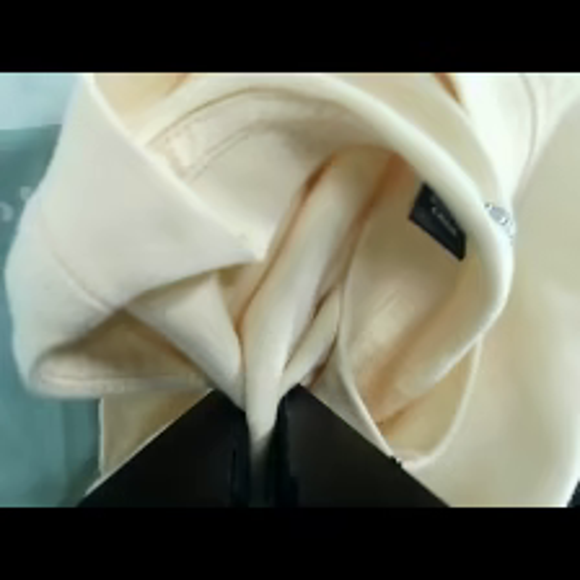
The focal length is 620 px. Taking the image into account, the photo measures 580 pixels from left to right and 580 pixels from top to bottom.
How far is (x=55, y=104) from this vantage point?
0.157 metres

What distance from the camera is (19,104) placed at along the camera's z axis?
15.1 centimetres

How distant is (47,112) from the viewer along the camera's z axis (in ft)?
0.512

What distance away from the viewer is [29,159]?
0.518 feet
